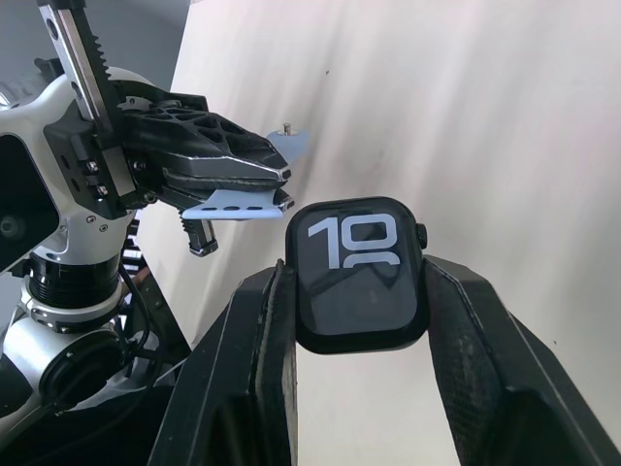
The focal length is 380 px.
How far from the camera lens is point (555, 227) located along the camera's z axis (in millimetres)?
136

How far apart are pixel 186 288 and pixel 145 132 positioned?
0.287m

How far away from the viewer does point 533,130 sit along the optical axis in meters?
0.147

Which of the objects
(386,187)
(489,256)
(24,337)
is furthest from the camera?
(24,337)

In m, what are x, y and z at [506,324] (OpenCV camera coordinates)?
(0.034, 0.016, 0.066)

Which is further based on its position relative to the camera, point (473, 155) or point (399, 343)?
point (473, 155)

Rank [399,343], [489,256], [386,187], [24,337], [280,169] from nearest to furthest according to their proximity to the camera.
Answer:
[399,343] → [280,169] → [489,256] → [386,187] → [24,337]

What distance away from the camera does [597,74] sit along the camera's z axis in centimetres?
13.2

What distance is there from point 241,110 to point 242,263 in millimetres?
150

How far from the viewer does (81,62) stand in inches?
5.06

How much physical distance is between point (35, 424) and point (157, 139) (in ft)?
0.900

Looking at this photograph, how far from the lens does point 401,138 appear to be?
20.0 centimetres

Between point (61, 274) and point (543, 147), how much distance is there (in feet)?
0.929

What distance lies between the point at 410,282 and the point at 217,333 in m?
0.048

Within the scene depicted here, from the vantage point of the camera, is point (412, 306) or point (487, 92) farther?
point (487, 92)

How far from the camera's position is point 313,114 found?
267 mm

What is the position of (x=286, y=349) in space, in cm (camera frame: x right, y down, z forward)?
(-0.4, 2.0, 6.6)

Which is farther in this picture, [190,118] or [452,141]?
[452,141]

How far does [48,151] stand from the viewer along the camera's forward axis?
0.151 meters

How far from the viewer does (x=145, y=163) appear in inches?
5.72

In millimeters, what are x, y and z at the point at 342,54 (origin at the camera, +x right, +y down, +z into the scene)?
(21, -115, 252)

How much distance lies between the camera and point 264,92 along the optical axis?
1.093 feet

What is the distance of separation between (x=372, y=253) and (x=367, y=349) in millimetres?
23
